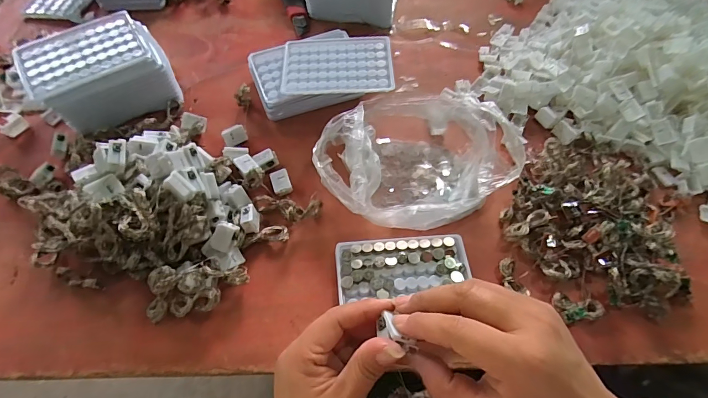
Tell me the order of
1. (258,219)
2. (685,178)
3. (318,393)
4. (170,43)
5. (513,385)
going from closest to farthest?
(513,385)
(318,393)
(258,219)
(685,178)
(170,43)

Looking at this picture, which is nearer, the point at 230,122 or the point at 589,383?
the point at 589,383

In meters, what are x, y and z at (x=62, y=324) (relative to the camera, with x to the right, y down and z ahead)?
(-0.266, 0.115, 0.347)

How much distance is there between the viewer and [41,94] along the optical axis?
396 mm

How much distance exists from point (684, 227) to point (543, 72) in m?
0.242

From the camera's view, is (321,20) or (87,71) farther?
(321,20)

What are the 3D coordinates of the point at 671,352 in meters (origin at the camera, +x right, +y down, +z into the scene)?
(0.293, 0.142, 0.351)

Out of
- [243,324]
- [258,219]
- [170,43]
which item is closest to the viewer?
[243,324]

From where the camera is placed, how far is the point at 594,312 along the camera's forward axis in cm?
36.2

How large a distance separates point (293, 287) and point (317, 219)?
77 mm

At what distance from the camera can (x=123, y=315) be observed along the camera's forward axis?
0.355 metres

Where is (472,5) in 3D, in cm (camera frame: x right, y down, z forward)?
(19.1, -31.0, 61.1)

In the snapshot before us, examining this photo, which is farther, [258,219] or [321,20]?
[321,20]

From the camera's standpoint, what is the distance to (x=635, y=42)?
48.6 cm

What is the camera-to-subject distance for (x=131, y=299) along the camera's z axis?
1.186ft

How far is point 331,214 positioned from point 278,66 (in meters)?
0.200

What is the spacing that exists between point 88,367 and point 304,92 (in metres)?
0.336

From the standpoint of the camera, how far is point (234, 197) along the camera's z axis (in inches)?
15.59

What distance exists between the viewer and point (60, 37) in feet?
1.444

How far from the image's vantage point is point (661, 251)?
366mm

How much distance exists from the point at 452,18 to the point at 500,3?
0.295 ft

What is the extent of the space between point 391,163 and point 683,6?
0.504 meters

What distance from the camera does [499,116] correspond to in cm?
41.0
